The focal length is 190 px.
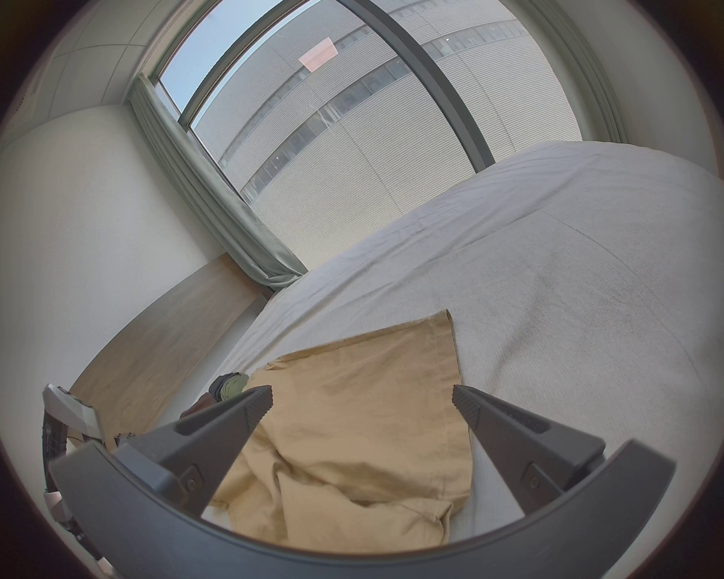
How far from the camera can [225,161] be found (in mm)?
1050

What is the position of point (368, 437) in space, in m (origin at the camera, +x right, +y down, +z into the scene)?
(0.007, 0.153, 0.174)

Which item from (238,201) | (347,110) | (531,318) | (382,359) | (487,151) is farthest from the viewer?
(238,201)

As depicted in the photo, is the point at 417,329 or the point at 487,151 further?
the point at 487,151

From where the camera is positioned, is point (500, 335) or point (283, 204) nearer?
point (500, 335)

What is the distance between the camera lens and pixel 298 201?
1166 mm

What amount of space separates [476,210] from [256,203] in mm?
1327

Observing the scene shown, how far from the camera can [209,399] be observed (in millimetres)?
439

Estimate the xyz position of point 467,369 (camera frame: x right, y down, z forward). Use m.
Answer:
(0.114, 0.085, 0.186)

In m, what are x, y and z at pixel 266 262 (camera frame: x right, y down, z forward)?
(-0.643, -0.189, 1.234)

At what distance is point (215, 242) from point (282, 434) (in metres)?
1.477

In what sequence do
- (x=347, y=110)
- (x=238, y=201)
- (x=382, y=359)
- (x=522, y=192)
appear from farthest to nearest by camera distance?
(x=238, y=201) > (x=347, y=110) > (x=522, y=192) > (x=382, y=359)

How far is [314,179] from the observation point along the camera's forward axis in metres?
1.091

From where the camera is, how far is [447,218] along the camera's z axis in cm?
56.2

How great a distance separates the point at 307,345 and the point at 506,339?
412mm

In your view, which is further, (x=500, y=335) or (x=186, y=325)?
(x=186, y=325)

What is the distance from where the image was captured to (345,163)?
1027 mm

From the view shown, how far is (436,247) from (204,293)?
1234 millimetres

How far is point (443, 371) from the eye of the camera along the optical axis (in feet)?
0.654

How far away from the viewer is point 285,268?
4.216 feet

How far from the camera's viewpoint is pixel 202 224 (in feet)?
3.745

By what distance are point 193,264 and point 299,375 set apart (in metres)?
1.210

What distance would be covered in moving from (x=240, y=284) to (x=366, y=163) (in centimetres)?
111.8
